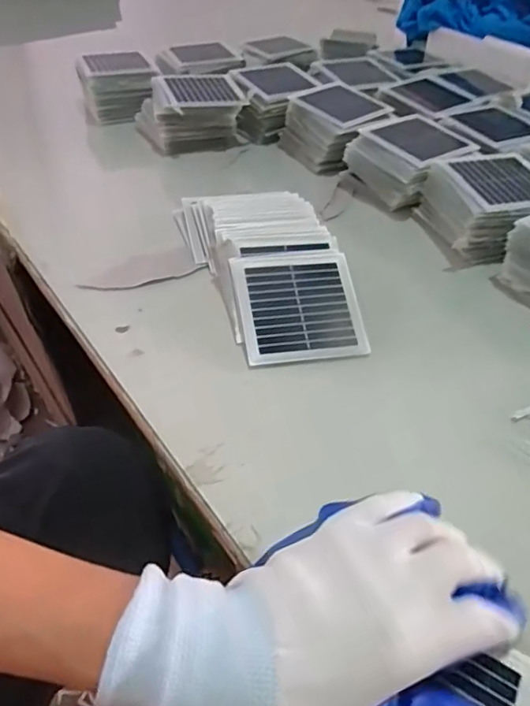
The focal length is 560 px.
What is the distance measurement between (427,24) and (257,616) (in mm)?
919

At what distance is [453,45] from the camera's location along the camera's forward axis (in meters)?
0.847

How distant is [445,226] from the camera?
59.7 centimetres

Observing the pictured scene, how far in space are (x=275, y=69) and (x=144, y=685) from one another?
2.528 feet

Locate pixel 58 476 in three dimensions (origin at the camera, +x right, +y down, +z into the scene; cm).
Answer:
(-13.4, 8.0, 36.2)

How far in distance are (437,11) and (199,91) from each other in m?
0.426

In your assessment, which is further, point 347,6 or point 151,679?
point 347,6

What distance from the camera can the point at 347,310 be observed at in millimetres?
443

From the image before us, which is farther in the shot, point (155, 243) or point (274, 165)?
point (274, 165)

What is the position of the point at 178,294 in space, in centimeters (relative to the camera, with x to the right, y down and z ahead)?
(-7.5, -5.1, 48.4)

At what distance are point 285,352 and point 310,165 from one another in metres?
0.348

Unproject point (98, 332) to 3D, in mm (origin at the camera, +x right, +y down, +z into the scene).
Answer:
(-130, -16, 436)

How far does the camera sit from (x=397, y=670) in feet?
0.696

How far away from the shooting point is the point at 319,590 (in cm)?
22.9

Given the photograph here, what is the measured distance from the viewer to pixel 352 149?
0.619m

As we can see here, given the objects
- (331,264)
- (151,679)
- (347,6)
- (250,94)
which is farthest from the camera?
(347,6)

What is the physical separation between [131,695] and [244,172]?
0.594 metres

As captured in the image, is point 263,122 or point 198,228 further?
point 263,122

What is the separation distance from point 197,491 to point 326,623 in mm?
136

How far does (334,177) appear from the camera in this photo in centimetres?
65.9

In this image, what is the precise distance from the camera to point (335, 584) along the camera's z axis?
0.230m

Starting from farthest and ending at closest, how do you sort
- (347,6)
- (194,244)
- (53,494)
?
(347,6) → (194,244) → (53,494)

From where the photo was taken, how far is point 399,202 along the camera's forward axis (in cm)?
59.6
